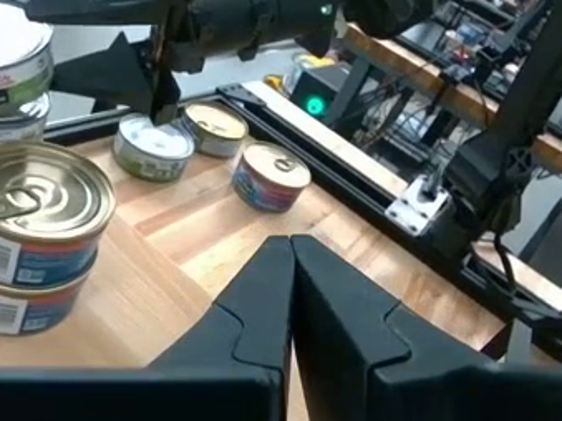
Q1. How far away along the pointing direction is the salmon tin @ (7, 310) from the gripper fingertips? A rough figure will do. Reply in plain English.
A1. Depth-wise, along the approach, the salmon tin @ (7, 310) lies in front of the fingers by 157 mm.

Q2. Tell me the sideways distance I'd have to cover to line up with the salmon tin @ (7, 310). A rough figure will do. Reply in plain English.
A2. Centering the tool tip on the salmon tin @ (7, 310) calls for a sideways translation of 144 mm left.

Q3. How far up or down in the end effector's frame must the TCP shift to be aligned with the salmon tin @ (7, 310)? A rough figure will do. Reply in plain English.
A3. The gripper's vertical error to the salmon tin @ (7, 310), expressed in its own frame, is 122 mm down.

